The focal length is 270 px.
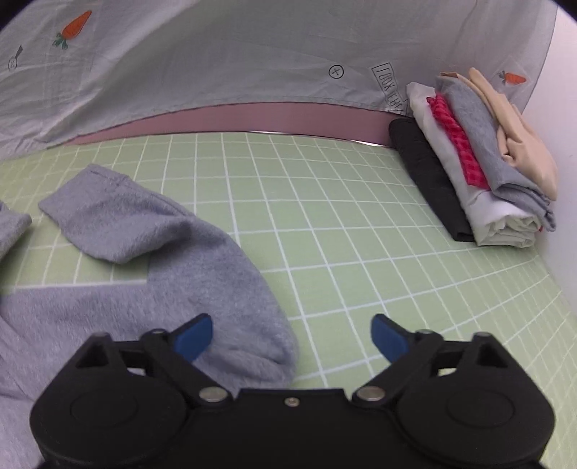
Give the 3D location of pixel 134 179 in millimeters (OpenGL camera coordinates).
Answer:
(-188, 84, -268)

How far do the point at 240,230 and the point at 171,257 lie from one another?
7.3cm

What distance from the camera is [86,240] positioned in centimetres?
19.5

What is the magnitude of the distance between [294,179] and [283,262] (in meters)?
0.134

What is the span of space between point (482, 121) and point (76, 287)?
0.528 metres

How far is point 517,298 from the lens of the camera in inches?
11.23

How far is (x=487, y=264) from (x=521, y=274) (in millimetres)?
100

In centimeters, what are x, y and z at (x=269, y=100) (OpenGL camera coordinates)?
(-4.1, 24.3, -38.4)

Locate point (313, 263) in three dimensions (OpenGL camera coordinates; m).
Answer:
(0.017, -0.011, -0.245)

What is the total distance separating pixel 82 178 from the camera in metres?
0.245

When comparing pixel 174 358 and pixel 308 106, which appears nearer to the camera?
pixel 174 358

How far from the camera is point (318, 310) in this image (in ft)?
0.698

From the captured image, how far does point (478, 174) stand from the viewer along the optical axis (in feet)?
0.942

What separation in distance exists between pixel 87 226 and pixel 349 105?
0.443 meters

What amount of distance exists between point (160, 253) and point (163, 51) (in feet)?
0.998

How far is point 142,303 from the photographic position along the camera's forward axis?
0.171 meters

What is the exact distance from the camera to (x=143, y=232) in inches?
7.34

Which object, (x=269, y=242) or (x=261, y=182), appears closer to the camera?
(x=269, y=242)

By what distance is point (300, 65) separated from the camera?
359 mm

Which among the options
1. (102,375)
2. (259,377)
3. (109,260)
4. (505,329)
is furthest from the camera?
(505,329)

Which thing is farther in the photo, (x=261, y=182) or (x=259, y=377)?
(x=261, y=182)

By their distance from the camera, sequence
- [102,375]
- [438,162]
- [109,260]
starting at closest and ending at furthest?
[102,375], [109,260], [438,162]

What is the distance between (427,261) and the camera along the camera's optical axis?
0.285 meters
